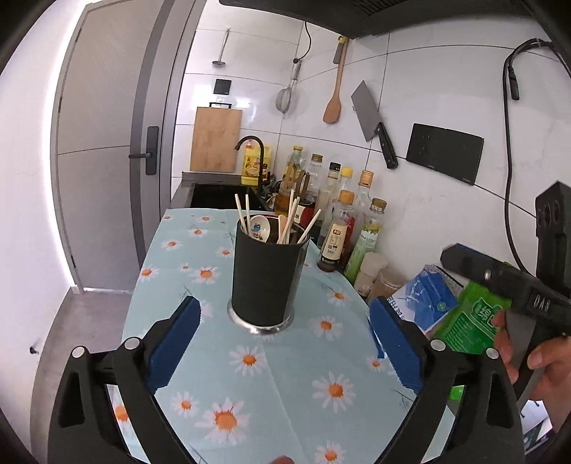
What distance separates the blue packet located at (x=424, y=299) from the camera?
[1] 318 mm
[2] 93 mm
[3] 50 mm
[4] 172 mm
1
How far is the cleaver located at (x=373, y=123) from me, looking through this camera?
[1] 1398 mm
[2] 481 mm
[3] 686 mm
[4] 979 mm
2
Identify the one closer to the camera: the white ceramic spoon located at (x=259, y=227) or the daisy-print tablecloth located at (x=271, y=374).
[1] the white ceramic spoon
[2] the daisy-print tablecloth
2
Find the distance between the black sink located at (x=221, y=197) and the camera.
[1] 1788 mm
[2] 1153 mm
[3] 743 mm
2
